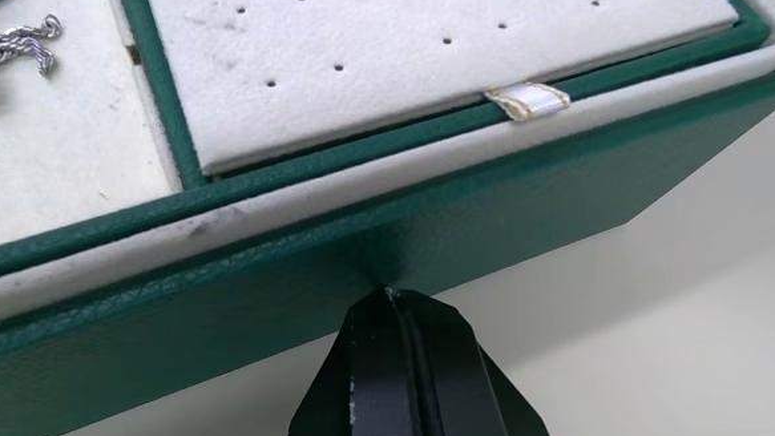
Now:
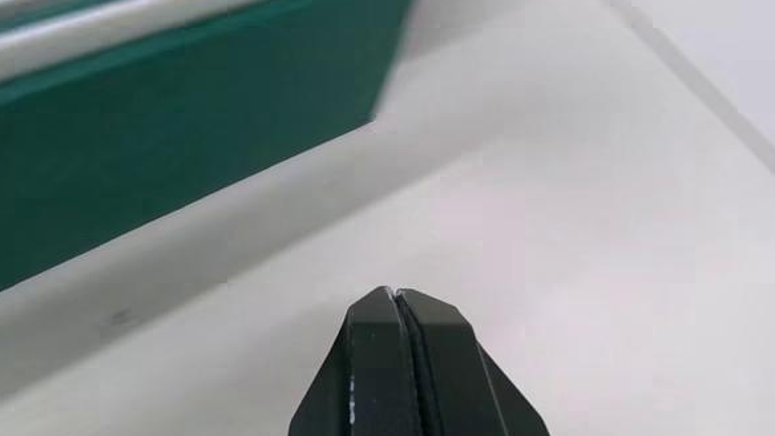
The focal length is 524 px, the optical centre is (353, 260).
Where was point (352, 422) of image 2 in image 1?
on the gripper
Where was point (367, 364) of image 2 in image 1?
on the gripper
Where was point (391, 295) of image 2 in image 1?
on the gripper
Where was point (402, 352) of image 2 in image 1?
on the gripper
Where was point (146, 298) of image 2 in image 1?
out of view
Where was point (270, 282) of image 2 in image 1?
out of view
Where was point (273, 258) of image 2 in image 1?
hidden
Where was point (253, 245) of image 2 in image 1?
hidden
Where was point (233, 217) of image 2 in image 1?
hidden
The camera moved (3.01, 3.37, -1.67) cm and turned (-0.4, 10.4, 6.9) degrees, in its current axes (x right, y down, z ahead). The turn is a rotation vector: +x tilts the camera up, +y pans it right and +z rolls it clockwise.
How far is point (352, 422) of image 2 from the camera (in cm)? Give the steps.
In image 1: it moves with the camera, so can't triangulate
Depth by eye ≈ 6.0 cm
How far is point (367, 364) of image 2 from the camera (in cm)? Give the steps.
In image 1: it moves with the camera, so can't triangulate
Depth by eye ≈ 6.8 cm
